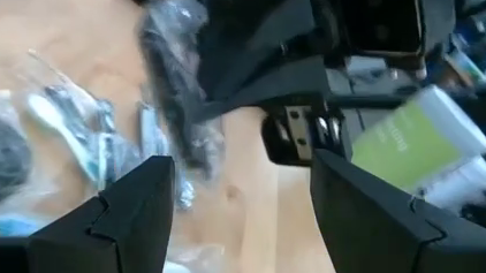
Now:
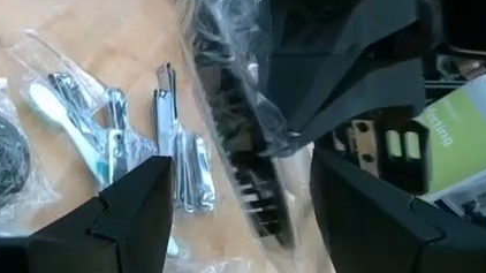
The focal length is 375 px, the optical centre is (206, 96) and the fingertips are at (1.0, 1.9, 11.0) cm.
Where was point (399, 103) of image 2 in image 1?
[307, 89]
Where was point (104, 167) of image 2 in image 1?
[94, 166]
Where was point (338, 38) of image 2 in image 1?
[252, 39]
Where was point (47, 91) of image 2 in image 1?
[45, 101]
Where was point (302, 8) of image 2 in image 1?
[237, 21]
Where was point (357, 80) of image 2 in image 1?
[271, 70]
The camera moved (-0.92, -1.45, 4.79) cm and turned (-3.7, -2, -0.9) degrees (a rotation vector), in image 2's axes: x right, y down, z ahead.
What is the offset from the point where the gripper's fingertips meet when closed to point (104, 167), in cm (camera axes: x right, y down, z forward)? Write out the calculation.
Same point in image 1: (94, 166)
Lens distortion: small
Corrected for the turn = (94, 166) rotated by (3.7, 2, 0.9) degrees = (108, 139)
Shift in y = 139 - 167 = -28 px
Pixels from centre = 139 - 96 = 43 px
Depth = (focal length × move down - pixels from centre × move ahead) / shift = (375 × (-1.45) - 43 × 4.79) / (-28) = (-543.75 - 205.97) / (-28) = -749.72 / (-28) = 26.8 cm
Right of the camera = (x - centre x) × depth / focal length = (104 - 206) × 26.8 / 375 = -7.3 cm
Down from the camera = (y - centre y) × depth / focal length = (167 - 96) × 26.8 / 375 = 5.1 cm
From the fingertips = (right, down, depth) - fingertips = (-7.3, 5.1, 26.8) - (1.0, 1.9, 11.0) = (-8.3, 3.2, 15.8) cm
Between the fingers? no
